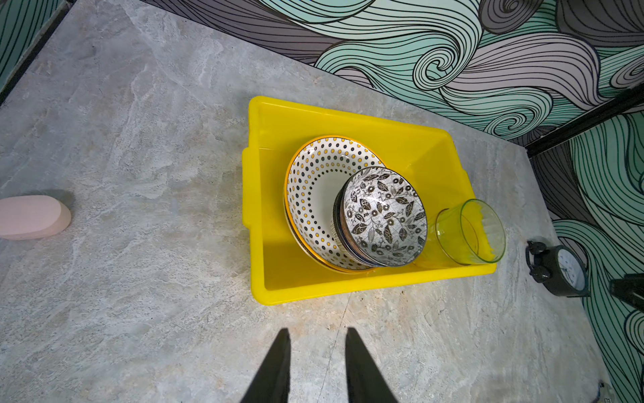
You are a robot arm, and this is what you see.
Measured at the fingertips, my distance to the yellow plastic bin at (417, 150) is 432 millimeters.
